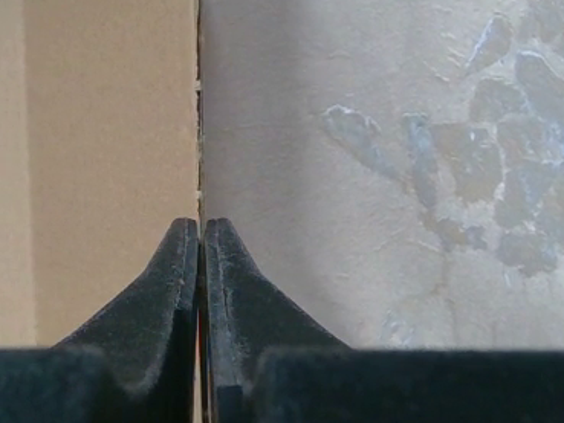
Depth reading at the spot at pixel 341,28, in centimeters? Number only. 22.9
More than 35 cm between the camera and the spot at pixel 350,92? Return a boolean. False
the depth at the spot at pixel 341,19, in centimeters? Number only. 22.9
what is distance of the spot at pixel 118,67 to the camera
(Unit: centimeters) Number only. 21.2
How much distance separates the camera from the spot at pixel 45,69, in centimeters? Number only. 22.8
Depth estimate for the spot at pixel 116,187, please. (Unit: centimeters) Number only. 21.9
Say the depth of the spot at pixel 300,170. (Unit: centimeters) Number only. 23.5
How much distance lies between the spot at pixel 45,69 and the spot at pixel 341,28, point to point, in centimeters? Number only. 10.6
